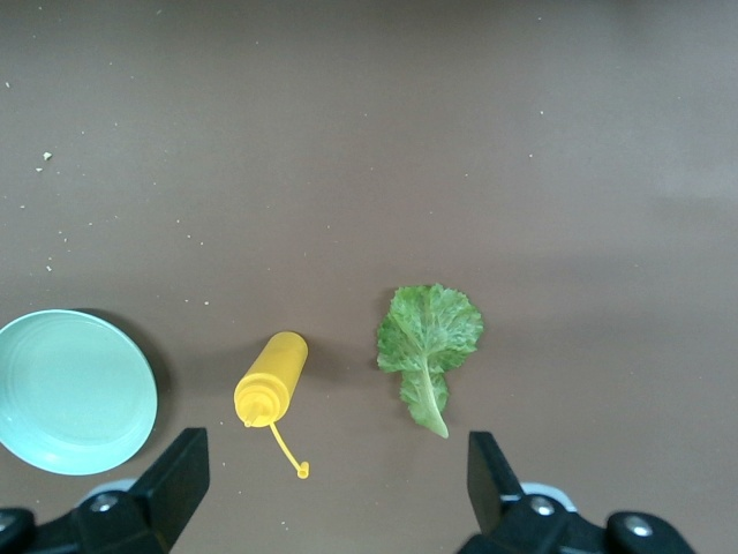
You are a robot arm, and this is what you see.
Relative to the green lettuce leaf, is the gripper positioned on the left or the right in this image?
left

If the yellow squeeze bottle at pixel [262, 395] marks the destination, how far should the green lettuce leaf at pixel [431, 328] travel left/right, up/down and forward/back as the camera sees it?
left by 15.7 centimeters, down by 4.1 centimeters, back by 13.1 centimeters

